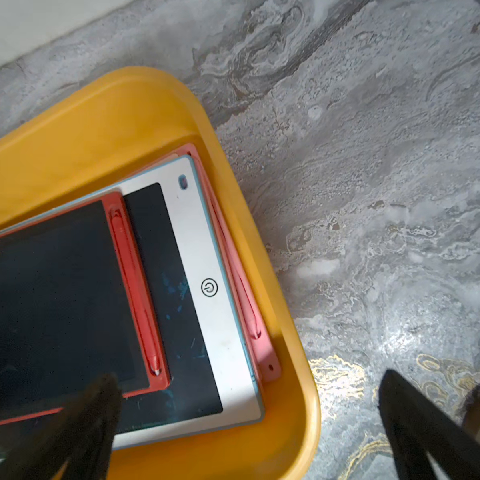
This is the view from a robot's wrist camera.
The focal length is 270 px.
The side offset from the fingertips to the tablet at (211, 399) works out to 31 millimeters left.
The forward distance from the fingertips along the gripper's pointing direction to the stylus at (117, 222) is 121 millimeters.
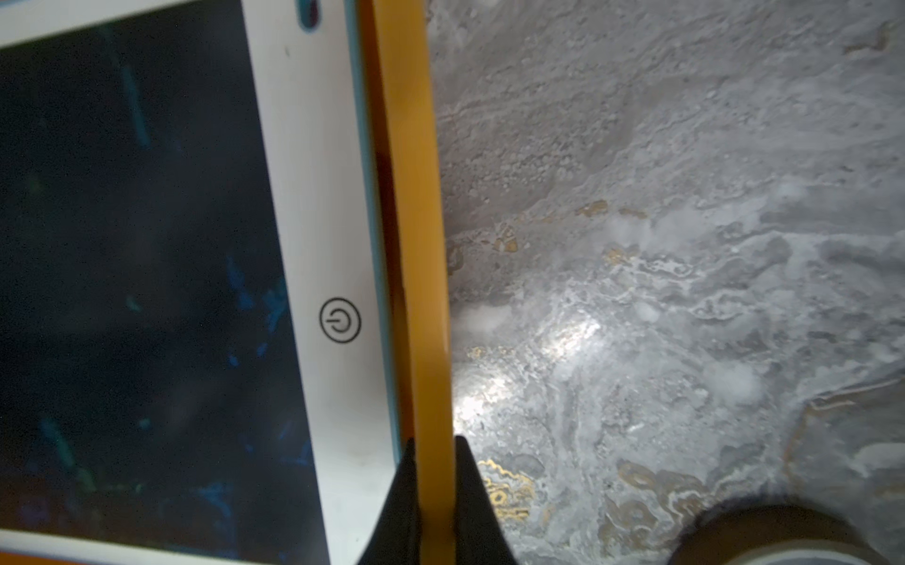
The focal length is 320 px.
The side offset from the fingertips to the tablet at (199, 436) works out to 96 millimeters left.
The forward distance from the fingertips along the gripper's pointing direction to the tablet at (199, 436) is 23 millimeters.
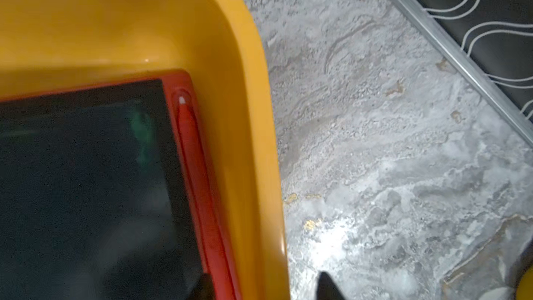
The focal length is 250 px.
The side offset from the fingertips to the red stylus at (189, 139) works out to 45 millimeters left.
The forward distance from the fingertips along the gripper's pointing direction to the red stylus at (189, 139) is 64 millimeters.
